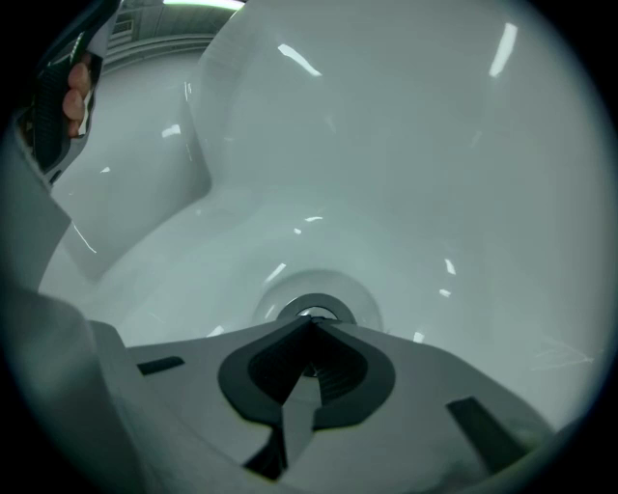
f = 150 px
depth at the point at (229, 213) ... 501 millimetres
